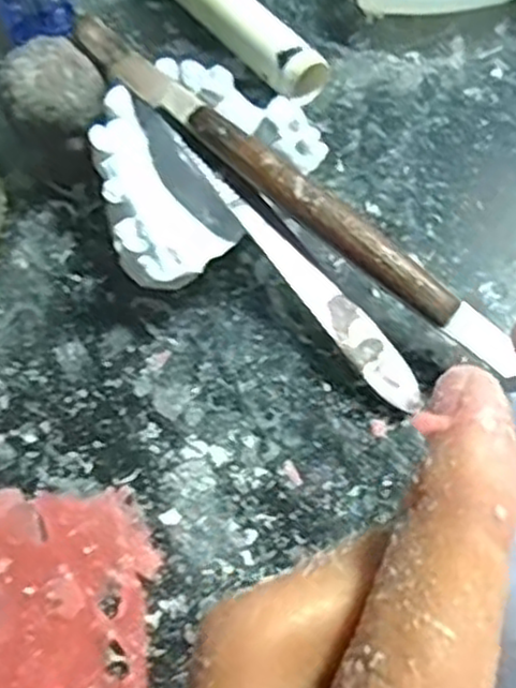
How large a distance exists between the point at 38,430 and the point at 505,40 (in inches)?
7.11

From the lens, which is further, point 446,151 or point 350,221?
point 446,151

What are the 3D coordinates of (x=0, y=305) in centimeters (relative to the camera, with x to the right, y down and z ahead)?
(-7.0, -1.0, 21.8)

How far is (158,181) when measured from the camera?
0.703ft

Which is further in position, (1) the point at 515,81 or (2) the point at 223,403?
(1) the point at 515,81

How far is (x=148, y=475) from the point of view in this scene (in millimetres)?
195

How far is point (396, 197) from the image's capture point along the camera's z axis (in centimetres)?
22.2

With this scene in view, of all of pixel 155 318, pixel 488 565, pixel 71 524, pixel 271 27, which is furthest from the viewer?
pixel 271 27

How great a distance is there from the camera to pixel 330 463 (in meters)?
0.19

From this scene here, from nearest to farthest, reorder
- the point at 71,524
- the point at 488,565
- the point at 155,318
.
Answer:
the point at 488,565 < the point at 71,524 < the point at 155,318

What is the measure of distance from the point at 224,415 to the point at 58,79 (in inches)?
3.84

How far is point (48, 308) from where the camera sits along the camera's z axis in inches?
8.54

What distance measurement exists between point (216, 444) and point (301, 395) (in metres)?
0.03

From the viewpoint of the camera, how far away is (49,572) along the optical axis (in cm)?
18.5

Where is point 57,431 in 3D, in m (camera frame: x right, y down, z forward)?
(-0.051, 0.022, 0.202)

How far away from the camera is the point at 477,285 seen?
20.9 cm

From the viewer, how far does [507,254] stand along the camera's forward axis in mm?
212

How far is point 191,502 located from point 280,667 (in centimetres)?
11.2

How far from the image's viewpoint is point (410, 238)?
21.7cm

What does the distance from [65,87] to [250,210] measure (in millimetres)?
58

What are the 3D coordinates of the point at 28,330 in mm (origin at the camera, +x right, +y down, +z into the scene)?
(-62, -3, 215)
